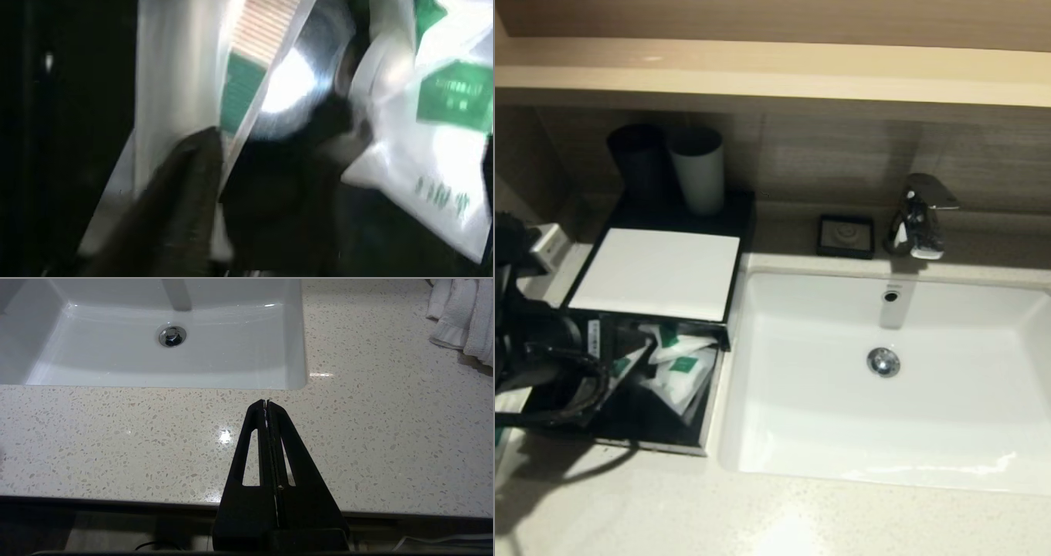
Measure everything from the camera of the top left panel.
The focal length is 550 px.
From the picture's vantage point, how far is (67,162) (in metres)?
0.209

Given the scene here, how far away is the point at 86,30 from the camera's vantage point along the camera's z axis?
20.9 centimetres

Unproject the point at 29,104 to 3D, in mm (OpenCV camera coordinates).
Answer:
(-77, -12, 205)

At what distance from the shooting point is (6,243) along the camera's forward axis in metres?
0.194

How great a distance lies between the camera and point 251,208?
214 mm

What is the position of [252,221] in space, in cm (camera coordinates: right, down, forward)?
(0.3, 3.3, 21.4)

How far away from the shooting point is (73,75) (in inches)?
8.26

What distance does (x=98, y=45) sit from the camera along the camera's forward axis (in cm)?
21.0

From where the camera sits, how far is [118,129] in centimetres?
21.1

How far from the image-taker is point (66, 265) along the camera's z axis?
208 mm

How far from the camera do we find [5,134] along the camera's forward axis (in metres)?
0.196

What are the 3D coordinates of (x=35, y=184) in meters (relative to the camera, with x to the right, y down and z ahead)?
(-0.076, 0.017, 0.207)
